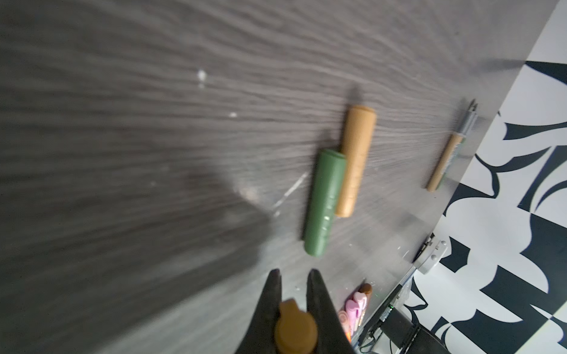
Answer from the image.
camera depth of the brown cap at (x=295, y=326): 6.5 centimeters
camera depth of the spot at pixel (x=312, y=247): 11.0 centimeters
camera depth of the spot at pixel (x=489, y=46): 20.2 centimeters
